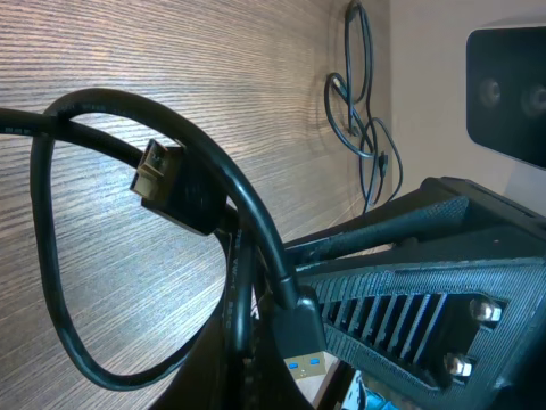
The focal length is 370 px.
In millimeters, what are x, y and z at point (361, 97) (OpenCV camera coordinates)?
(138, -170, 599)

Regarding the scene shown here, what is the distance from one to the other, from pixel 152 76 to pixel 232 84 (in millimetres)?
84

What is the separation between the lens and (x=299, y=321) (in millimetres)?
93

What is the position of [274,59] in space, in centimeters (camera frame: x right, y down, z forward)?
(0.1, -13.1, 33.6)

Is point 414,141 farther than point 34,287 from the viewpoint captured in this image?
Yes

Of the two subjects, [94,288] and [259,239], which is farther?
[94,288]

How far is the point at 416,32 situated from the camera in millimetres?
775

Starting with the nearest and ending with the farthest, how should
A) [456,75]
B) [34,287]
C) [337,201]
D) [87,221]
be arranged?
[34,287]
[87,221]
[337,201]
[456,75]

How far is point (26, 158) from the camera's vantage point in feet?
0.470

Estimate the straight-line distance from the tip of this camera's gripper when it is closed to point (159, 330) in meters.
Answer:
0.141

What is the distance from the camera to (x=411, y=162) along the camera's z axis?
0.847m

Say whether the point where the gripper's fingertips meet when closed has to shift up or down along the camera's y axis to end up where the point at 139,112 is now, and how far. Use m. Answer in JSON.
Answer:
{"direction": "up", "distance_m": 0.054}

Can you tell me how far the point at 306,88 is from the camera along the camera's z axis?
1.323 feet

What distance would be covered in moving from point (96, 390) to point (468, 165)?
0.795 meters

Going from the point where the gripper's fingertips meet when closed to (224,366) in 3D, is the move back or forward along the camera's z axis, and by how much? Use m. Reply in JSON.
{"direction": "back", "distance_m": 0.026}

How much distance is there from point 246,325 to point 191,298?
17.7 centimetres

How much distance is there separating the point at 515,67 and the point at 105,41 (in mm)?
171

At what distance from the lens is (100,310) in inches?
6.99

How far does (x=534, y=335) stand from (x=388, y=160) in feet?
2.437

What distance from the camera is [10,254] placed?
0.138m

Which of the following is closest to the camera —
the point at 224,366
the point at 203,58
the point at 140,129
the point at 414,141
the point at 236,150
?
the point at 224,366

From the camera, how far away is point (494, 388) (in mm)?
119

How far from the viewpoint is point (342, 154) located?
53.1cm

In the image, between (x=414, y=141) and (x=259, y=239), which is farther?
(x=414, y=141)

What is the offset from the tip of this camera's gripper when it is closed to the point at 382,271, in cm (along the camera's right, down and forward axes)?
(4.1, -1.5, 1.3)

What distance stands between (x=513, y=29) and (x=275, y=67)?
0.242 meters

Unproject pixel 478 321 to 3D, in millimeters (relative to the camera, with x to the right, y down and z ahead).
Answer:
(59, 34, 112)
